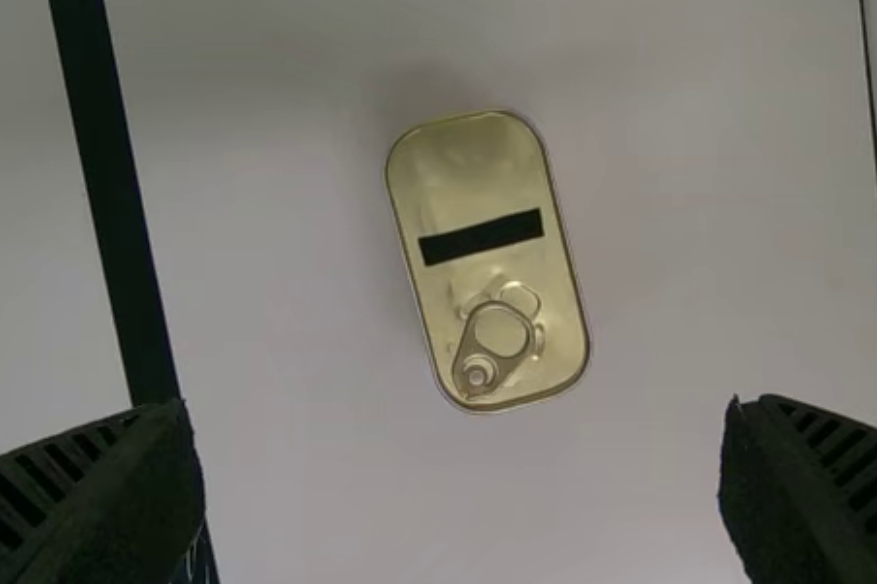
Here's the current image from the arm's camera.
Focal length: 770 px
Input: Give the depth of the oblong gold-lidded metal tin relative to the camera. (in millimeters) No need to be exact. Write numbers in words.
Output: two hundred fifty-eight millimetres
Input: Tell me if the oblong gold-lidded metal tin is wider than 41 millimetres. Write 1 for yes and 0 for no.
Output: 1
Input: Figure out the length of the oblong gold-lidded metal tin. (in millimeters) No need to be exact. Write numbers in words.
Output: one hundred millimetres
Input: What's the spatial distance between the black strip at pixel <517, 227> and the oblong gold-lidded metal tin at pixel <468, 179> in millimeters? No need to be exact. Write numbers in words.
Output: twenty-three millimetres
